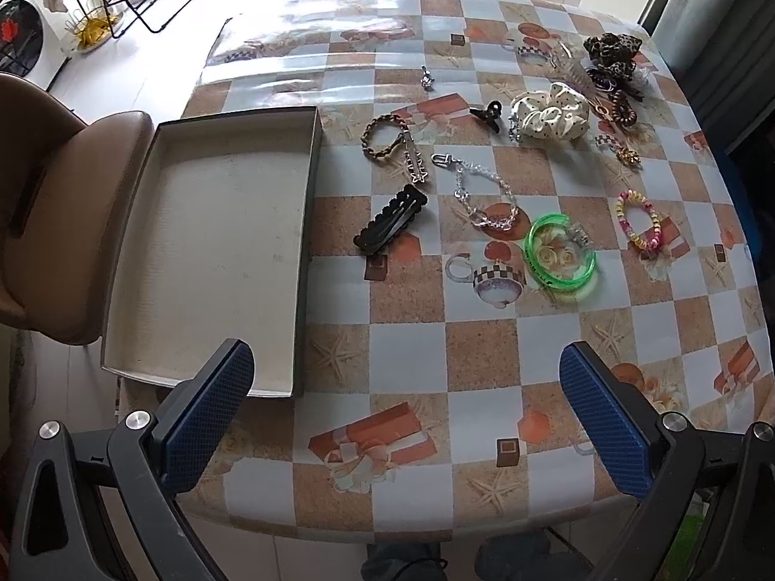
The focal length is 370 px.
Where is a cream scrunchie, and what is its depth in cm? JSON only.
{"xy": [549, 117], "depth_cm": 37.3}
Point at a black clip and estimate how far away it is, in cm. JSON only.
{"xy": [390, 221], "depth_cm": 34.9}
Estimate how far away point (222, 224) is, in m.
0.343
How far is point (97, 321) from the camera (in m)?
0.443
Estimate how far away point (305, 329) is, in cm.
31.0
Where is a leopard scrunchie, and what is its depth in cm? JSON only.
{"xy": [612, 51], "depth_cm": 42.7}
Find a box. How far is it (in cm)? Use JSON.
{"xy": [223, 247], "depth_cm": 33.3}
